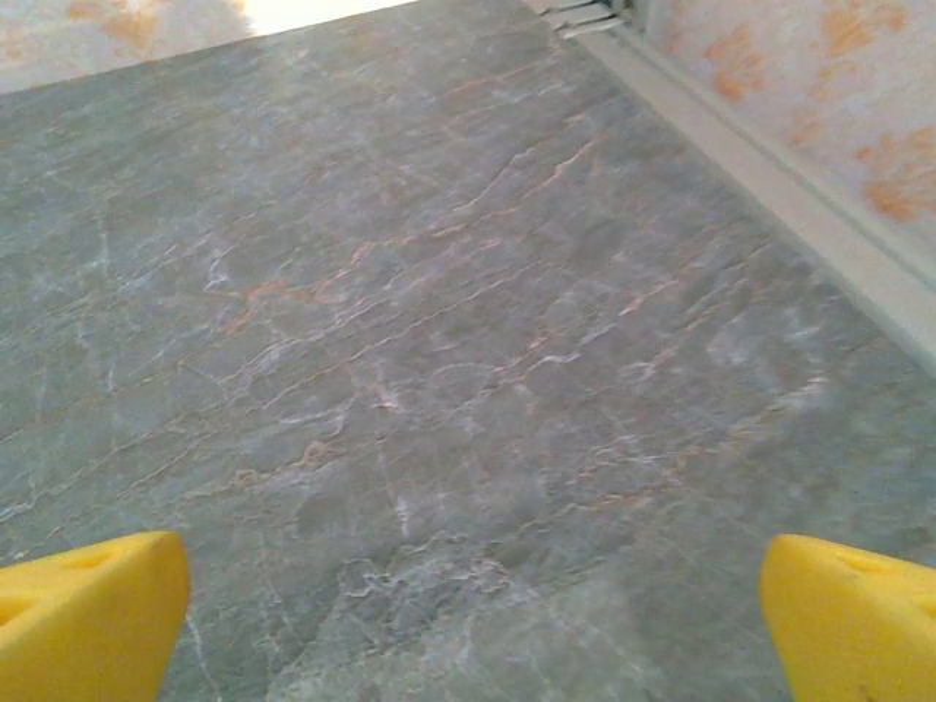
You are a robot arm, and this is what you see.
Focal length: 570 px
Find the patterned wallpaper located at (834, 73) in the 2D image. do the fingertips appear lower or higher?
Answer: lower
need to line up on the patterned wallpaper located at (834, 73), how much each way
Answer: 7.5 in right and 2.8 in up
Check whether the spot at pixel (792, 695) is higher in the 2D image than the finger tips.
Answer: no
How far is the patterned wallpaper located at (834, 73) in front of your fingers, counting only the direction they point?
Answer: 10.4 in
